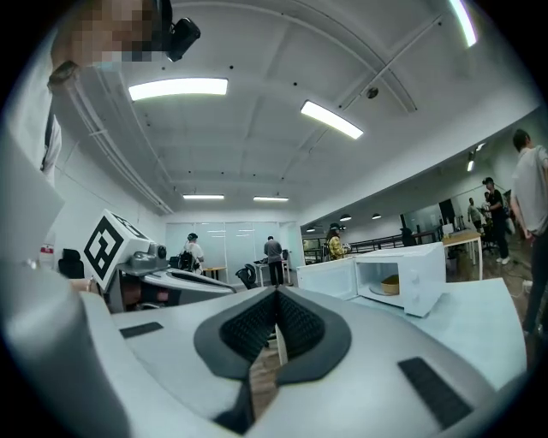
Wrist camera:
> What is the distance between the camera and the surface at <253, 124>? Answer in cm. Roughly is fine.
Around 246 cm.
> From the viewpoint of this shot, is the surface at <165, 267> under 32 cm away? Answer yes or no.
Yes.
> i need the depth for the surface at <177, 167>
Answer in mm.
Roughly 3249 mm.
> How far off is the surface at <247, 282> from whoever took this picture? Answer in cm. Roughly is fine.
110 cm or so.
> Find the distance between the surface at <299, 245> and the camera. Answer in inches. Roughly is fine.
216 in from the camera.
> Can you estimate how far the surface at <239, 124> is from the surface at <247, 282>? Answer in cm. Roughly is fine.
306 cm
